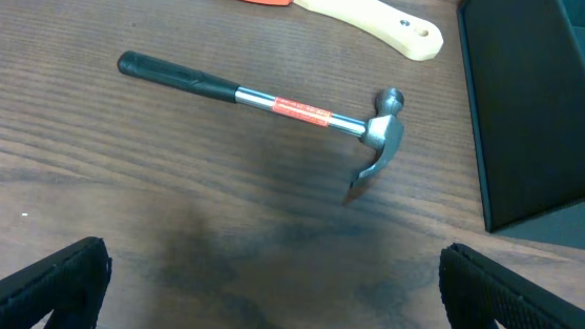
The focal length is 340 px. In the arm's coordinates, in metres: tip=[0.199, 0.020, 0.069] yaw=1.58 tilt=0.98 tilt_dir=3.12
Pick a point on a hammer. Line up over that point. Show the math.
Hammer: at (380, 132)
Spot straight below the gripper: (268, 292)
Offset right in the image ≈ 0.063 m
Offset up in the image ≈ 0.082 m
Image right, in the arm's axes = (cos(yaw), sin(yaw)) = (cos(1.58), sin(1.58)) = (-0.009, 1.000)
Image up, in the arm's axes = (-sin(yaw), cos(yaw)) = (-1.000, -0.009)
Move = offset right × image right + offset up × image up = 0.063 × (-0.009, 1.000) + 0.082 × (-1.000, -0.009) = (-0.083, 0.062) m
Goal = tip + move = (0.199, 0.020) + (-0.083, 0.062) = (0.116, 0.082) m
Length of the move = √((-0.083)² + 0.062²) = 0.104 m
Already lined up (within 0.02 m)? 0.104 ≥ 0.02, so no
